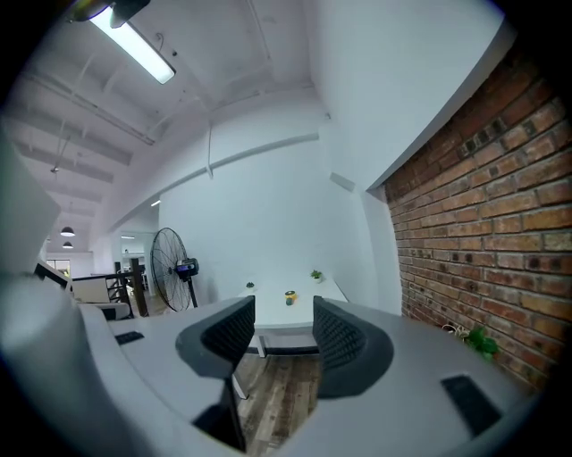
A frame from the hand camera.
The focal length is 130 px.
Can you tell how far point (x=266, y=316) is from the camera? Answer in meters. 0.6 meters
Between point (x=239, y=225) and point (x=380, y=296), what's the distance? Answer in meters. 1.3 meters
Measure the straight-line distance from point (x=291, y=207) to point (x=162, y=242). Answer in meters. 1.5 meters
Is point (x=198, y=303) nearer to the camera than point (x=380, y=296), or the other way round? point (x=380, y=296)
I want to know how far point (x=201, y=146) is from the camera. Answer in meters. 1.3 meters
Tell me the distance from the camera to point (x=239, y=225). Answer in meters. 1.2 meters
Estimate, in the real 3D scene, the distance from point (x=198, y=303) to point (x=266, y=316). Answer in meters. 1.1 meters
